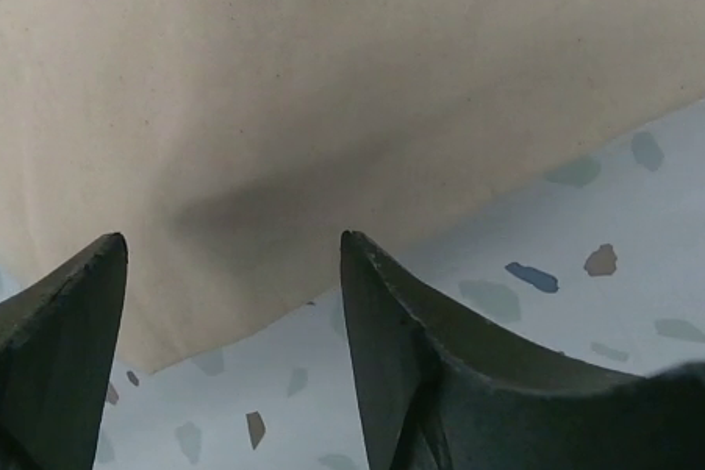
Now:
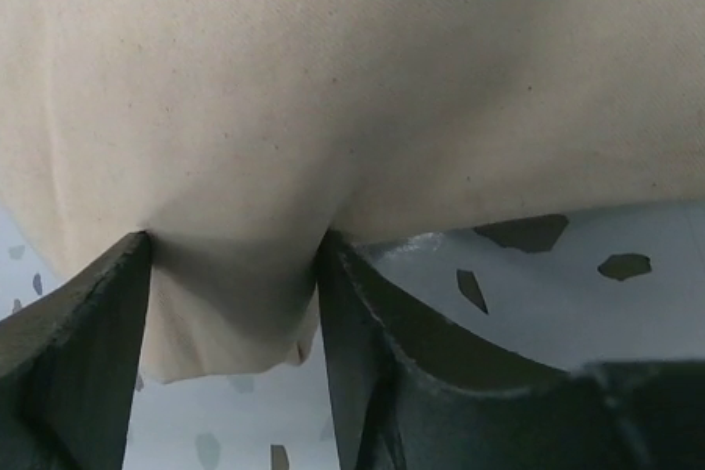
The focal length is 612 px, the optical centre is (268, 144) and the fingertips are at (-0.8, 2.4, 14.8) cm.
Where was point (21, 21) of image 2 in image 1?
[1, 74]
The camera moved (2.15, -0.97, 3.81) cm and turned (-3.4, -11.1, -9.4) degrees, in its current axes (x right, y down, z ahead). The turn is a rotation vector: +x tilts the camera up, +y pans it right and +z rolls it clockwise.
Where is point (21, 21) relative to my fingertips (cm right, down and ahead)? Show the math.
In image 1: (1, 74)
Lens distortion: small
With the camera's turn undone = (1, 74) rotated by (3.4, 11.1, 9.4) degrees = (147, 11)
Parallax in x = 147 - 21 = 126 px
Pixels from centre = 147 - 268 = -121 px
Depth = (focal length * move right - pixels from centre * move ahead) / parallax = (612 * 2.15 - (-121) * 3.81) / 126 = (1315.8 - (-461.01)) / 126 = 1776.81 / 126 = 14.1 cm
Right of the camera = (x - centre x) * depth / focal length = (21 - 268) * 14.1 / 612 = -5.7 cm
Down from the camera = (y - centre y) * depth / focal length = (21 - 144) * 14.1 / 612 = -2.8 cm
From the fingertips = (right, down, depth) - fingertips = (-5.7, -2.8, 14.1) - (-0.8, 2.4, 14.8) = (-4.9, -5.2, -0.7) cm
Between the fingers? no
